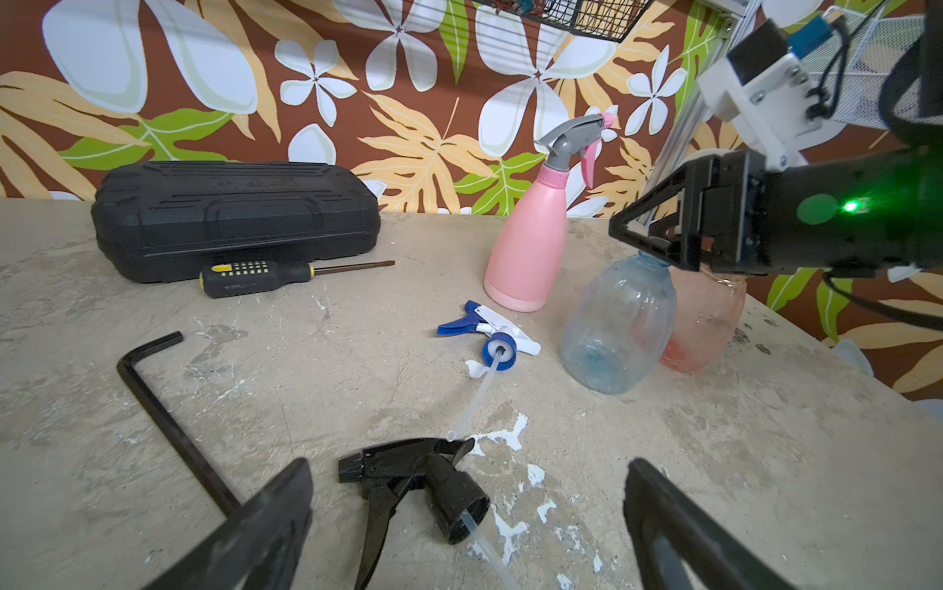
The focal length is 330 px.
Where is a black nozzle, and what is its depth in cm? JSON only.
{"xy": [457, 494], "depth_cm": 19.1}
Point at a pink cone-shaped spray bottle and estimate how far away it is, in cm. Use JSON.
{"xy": [522, 273], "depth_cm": 37.2}
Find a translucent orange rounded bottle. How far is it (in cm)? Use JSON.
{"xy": [712, 296], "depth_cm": 33.0}
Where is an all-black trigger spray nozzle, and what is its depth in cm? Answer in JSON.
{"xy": [398, 468], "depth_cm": 20.9}
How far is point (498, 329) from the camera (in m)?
0.336
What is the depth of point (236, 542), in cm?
6.2
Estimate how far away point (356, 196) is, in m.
0.390
